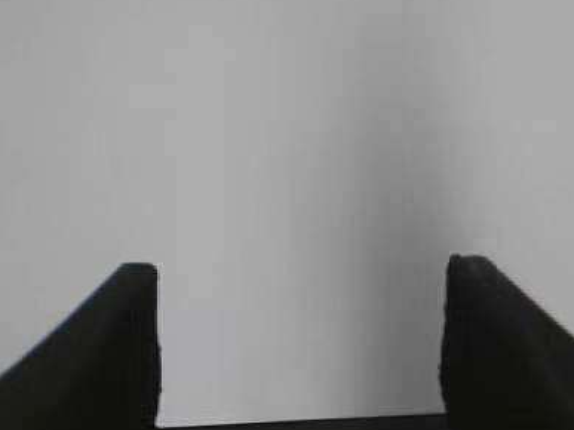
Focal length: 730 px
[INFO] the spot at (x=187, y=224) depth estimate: 0.420m
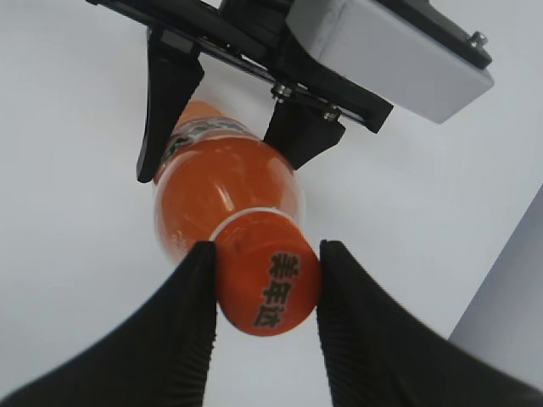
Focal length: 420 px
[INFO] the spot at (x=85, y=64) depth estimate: 0.292m
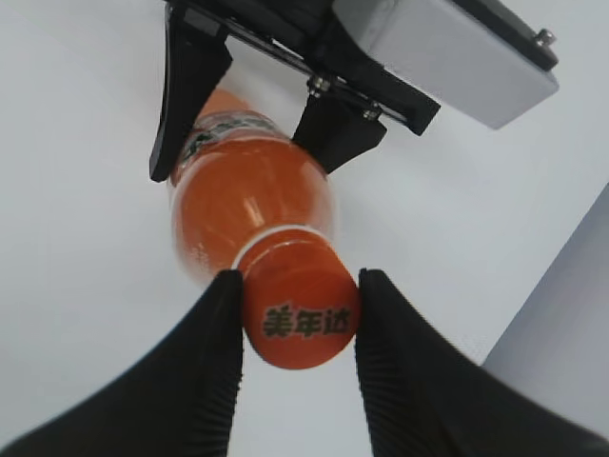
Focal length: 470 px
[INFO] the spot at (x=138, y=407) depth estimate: 0.067m
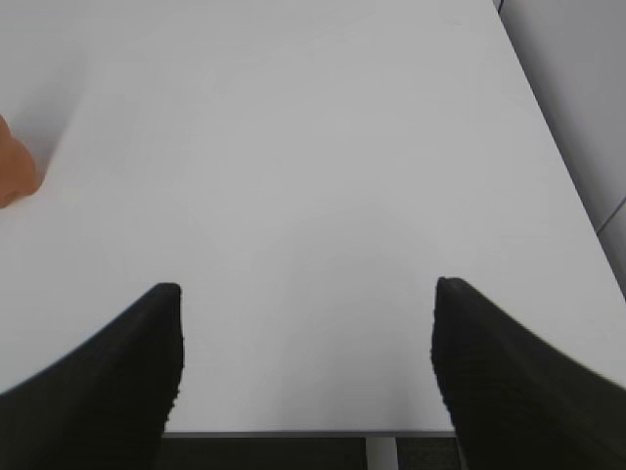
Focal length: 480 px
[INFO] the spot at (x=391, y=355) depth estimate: 0.366m
